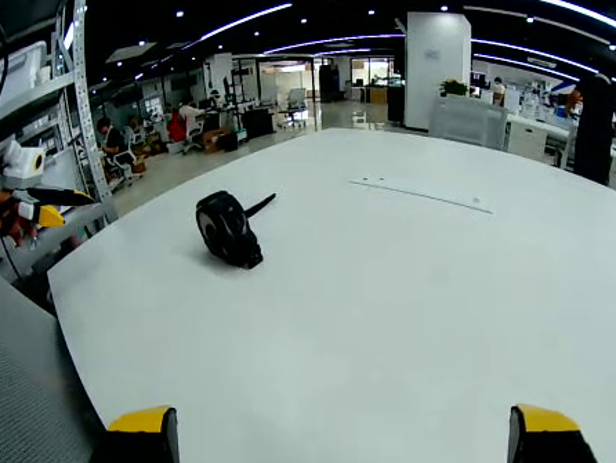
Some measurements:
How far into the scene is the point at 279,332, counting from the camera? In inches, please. roughly 10.5 inches
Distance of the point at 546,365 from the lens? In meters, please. roughly 0.179 meters
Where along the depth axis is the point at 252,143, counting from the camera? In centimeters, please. roughly 484.1 centimeters
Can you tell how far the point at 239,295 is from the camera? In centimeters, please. roughly 32.1 centimeters
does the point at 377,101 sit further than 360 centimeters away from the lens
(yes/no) yes
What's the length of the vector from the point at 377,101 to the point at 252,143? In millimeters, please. roughly 2875 millimeters
